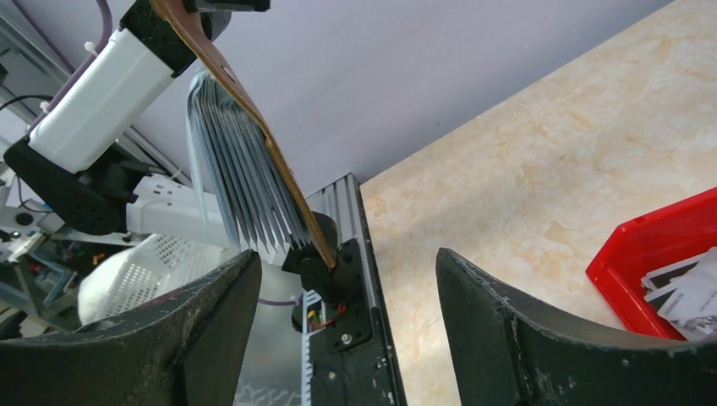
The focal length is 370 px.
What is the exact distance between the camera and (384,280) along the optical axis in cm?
55.1

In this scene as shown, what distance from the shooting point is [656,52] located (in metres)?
0.56

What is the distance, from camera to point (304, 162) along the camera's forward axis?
77.7cm

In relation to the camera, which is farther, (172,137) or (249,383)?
(172,137)

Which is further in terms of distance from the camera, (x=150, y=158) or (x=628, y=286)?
(x=150, y=158)

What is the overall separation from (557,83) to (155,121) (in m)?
0.74

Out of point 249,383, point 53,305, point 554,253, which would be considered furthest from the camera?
point 53,305

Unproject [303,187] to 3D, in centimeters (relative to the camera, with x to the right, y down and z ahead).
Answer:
(-12.3, -4.0, 81.3)

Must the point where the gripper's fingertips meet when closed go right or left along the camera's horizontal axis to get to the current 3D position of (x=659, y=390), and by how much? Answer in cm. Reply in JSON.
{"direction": "right", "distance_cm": 4.2}

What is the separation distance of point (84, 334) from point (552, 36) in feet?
2.59

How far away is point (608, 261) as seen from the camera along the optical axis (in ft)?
1.12

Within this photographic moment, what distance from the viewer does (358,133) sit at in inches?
29.32

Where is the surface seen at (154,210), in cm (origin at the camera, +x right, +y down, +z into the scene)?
(-23.8, 0.6, 42.4)

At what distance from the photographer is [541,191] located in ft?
1.64

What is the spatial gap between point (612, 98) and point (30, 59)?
918 millimetres

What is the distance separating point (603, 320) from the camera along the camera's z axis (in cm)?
35.6

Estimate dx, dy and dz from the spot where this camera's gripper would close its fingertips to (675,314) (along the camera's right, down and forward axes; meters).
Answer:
(0.273, 0.072, 0.158)

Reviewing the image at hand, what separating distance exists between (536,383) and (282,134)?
713 mm

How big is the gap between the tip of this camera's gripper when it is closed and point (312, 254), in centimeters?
33.6

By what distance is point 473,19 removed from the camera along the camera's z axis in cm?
63.3

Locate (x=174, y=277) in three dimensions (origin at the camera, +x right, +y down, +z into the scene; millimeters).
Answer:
(-456, 179, 901)

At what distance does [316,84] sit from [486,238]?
16.20 inches

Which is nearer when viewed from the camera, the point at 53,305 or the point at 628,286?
the point at 628,286

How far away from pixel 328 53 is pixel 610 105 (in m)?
0.46

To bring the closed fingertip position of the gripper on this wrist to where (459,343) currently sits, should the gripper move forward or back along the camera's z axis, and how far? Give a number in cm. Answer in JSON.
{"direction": "back", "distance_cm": 3.3}

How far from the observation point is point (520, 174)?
54.1 cm

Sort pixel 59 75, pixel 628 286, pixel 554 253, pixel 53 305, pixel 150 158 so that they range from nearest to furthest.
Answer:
1. pixel 628 286
2. pixel 554 253
3. pixel 59 75
4. pixel 150 158
5. pixel 53 305
